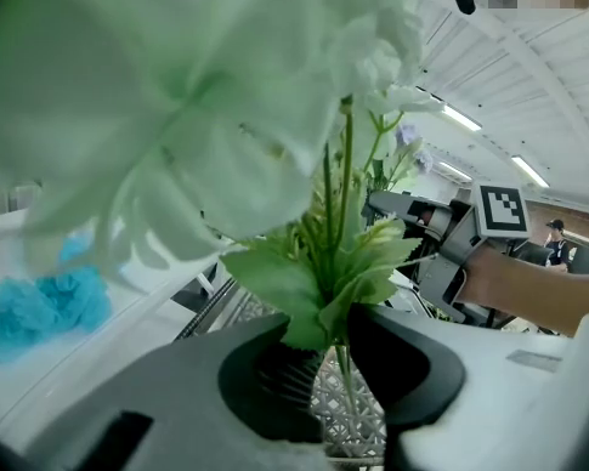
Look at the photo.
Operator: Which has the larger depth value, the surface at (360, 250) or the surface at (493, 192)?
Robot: surface at (493, 192)
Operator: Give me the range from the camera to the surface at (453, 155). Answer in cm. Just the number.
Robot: 302.1
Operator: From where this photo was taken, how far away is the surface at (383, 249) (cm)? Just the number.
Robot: 8.9
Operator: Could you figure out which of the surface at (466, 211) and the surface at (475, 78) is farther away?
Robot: surface at (475, 78)
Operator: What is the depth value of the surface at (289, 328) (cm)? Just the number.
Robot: 8.4
